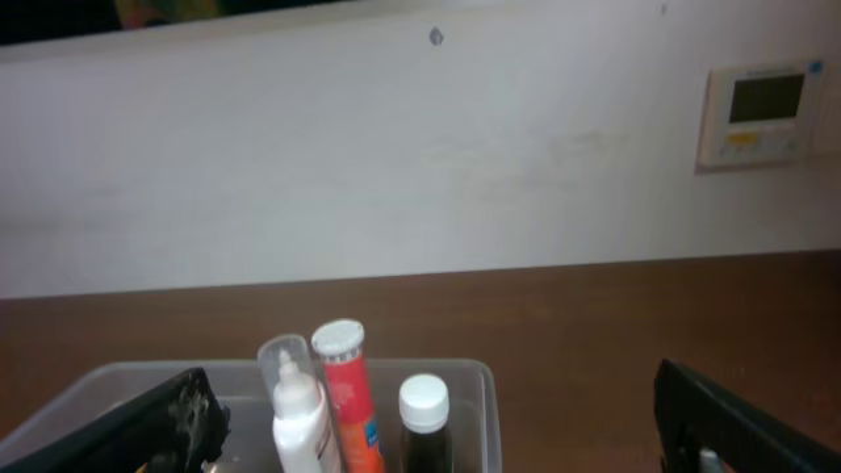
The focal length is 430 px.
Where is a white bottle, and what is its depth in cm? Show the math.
Location: (302, 428)
Edge pixels: (274, 412), (325, 400)
Apparent span = √((325 − 274)² + (412 − 400)²) = 52 px
Physical span ≈ 3.2 cm
Distance from the camera = focal length × physical span ÷ apparent span = 430 × 3.2 ÷ 52 = 26.5 cm
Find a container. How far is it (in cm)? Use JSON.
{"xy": [118, 381], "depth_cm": 34.0}
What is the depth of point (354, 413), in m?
0.282
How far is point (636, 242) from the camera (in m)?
0.622
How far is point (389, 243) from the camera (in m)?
0.657
